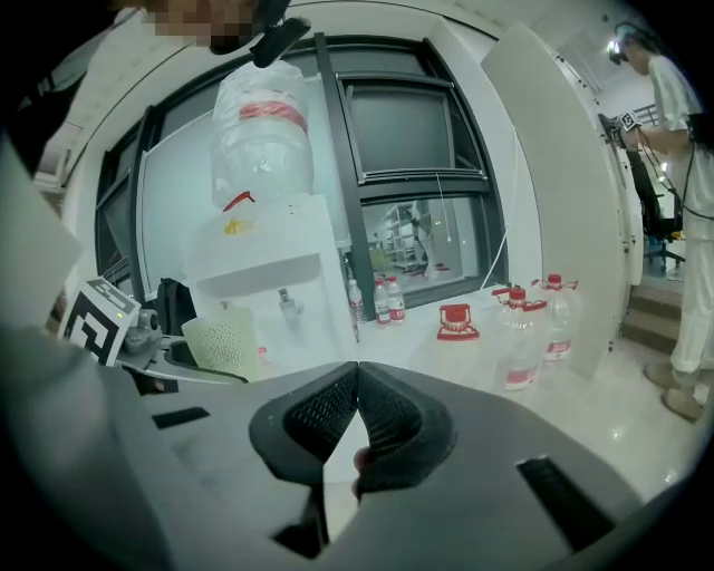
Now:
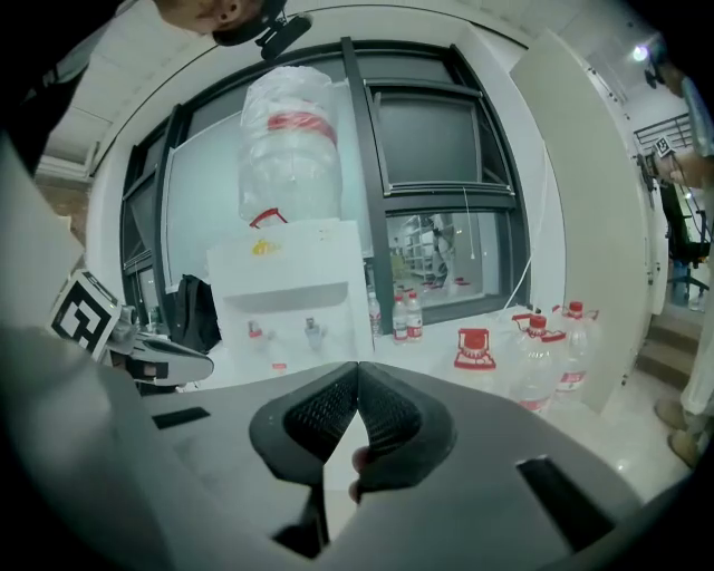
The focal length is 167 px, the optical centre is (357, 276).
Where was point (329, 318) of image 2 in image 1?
[304, 293]
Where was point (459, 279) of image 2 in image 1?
[438, 265]
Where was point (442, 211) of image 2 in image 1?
[417, 197]
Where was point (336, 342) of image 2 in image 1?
[313, 319]
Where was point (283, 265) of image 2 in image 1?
[255, 242]
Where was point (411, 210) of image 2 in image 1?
[386, 197]
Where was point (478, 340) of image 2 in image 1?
[459, 313]
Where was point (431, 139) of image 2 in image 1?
[403, 129]
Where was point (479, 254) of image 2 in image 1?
[456, 239]
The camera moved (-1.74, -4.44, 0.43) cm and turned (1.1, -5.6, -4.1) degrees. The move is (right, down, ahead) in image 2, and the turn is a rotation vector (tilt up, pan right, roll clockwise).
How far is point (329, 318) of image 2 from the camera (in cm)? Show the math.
In image 1: (304, 293)
Lens distortion: small
Without the rotation = (304, 293) rotated by (-1.1, 5.6, 4.1) degrees = (320, 293)
Shift in y = 293 - 318 = -25 px
Pixels from centre = 293 - 276 = 17 px
Depth = (focal length * move down - pixels from centre * move ahead) / shift = (167 * (-4.44) - 17 * 0.43) / (-25) = (-741.48 - 7.31) / (-25) = -748.79 / (-25) = 30.0 cm
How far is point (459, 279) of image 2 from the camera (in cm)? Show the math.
In image 1: (438, 265)
Lens distortion: too large to triangulate
Estimated depth: about 116.6 cm
